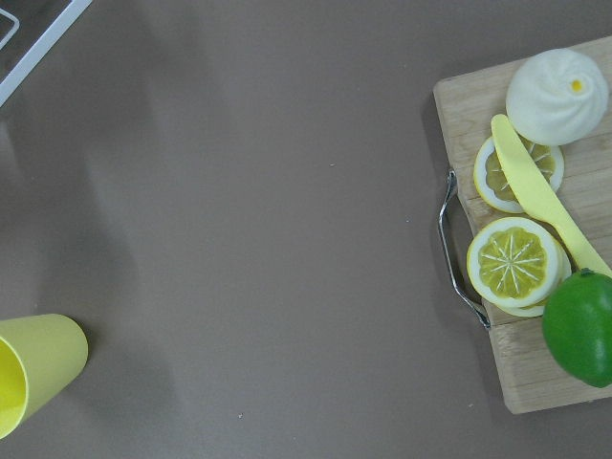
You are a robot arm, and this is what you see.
Query: Using depth, how far is the yellow cup at column 30, row 368 from pixel column 89, row 439?
Result: 0.114 m.
Query: Order pixel column 366, row 375 and pixel column 556, row 57 by distance to the camera: which is closest?
Result: Pixel column 556, row 57.
Query: Estimate, in the real 3D scene, the distance from pixel column 396, row 104 to pixel column 366, row 375.
Result: 0.203 m.
Query: Now find how far pixel column 513, row 371 is from pixel column 262, row 225.
Result: 0.209 m.
Query: Estimate the distance from the camera to the yellow cup at column 30, row 368.
Result: 0.285 m.
Query: How far off is pixel column 396, row 104 from whoever took this picture?
Result: 0.327 m.
